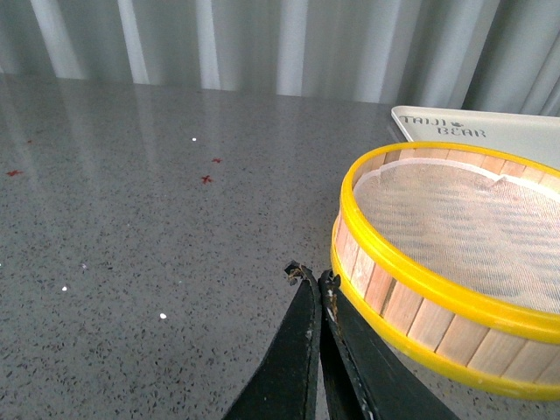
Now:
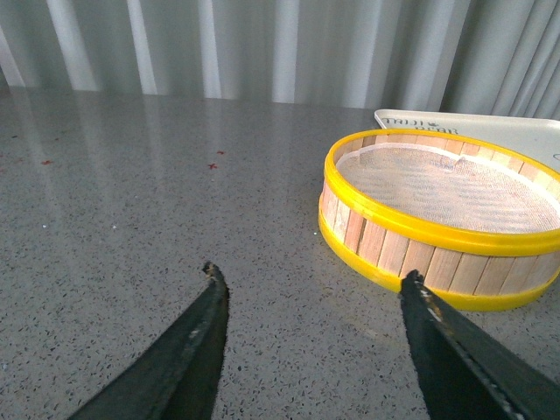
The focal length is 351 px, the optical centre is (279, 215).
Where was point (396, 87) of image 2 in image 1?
[415, 79]
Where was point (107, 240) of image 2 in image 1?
[72, 286]
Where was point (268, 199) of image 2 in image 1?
[270, 225]
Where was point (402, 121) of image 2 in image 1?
[422, 120]
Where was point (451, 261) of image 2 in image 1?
[509, 346]
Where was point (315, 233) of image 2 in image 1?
hidden
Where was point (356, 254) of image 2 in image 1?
[380, 315]
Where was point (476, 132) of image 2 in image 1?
[504, 134]
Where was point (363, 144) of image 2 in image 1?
[385, 161]
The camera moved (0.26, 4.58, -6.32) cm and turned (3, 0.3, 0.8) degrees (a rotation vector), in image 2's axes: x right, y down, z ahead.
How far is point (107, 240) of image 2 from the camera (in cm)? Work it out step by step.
Same point in image 1: (72, 286)
Lens distortion: small
With the camera's turn undone = (72, 286) rotated by (-3, -0.3, -0.8) degrees = (68, 309)
Disparity in y = 309 - 240 = 69 px
Pixels from centre = 309 - 215 = 94 px
Depth = (focal length * move down - pixels from centre * move ahead) / disparity = (351 * 4.58 - 94 * (-6.32)) / 69 = (1607.58 - (-594.08)) / 69 = 2201.66 / 69 = 31.9 cm
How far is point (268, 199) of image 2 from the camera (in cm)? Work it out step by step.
Same point in image 1: (270, 225)
Lens distortion: small
With the camera's turn undone = (270, 225) rotated by (-3, -0.3, -0.8) degrees = (268, 244)
Disparity in y = 244 - 199 = 45 px
Pixels from centre = 244 - 215 = 29 px
Depth = (focal length * move down - pixels from centre * move ahead) / disparity = (351 * 4.58 - 29 * (-6.32)) / 45 = (1607.58 - (-183.28)) / 45 = 1790.86 / 45 = 39.8 cm
